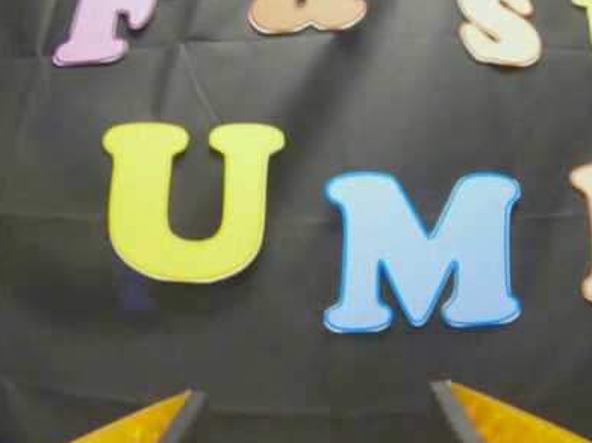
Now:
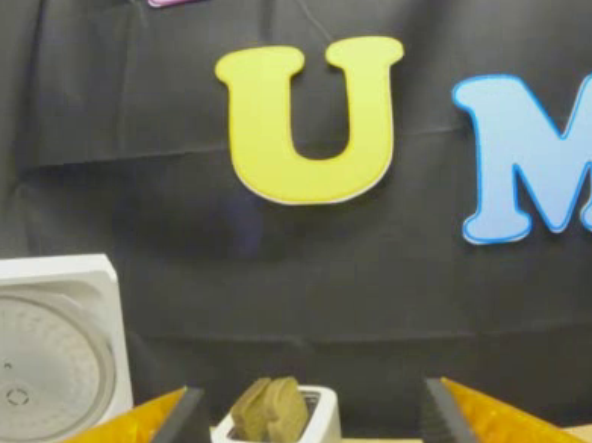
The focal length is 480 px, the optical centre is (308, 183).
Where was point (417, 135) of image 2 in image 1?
[288, 224]
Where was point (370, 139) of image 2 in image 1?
[241, 226]
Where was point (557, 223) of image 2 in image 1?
[418, 316]
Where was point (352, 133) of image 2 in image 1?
[224, 218]
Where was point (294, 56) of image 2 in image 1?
[179, 136]
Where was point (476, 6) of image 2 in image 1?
[364, 99]
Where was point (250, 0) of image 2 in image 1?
[148, 71]
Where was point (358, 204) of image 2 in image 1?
[225, 286]
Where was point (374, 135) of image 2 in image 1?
[246, 222]
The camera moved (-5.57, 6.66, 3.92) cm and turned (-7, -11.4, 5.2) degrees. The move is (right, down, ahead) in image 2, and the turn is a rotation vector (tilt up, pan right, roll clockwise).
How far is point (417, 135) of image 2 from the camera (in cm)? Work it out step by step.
Same point in image 1: (288, 224)
Lens distortion: too large to triangulate
Estimated depth ≈ 82.2 cm
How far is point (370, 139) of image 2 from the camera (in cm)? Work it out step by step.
Same point in image 1: (241, 226)
Lens distortion: too large to triangulate
Estimated depth ≈ 84.4 cm
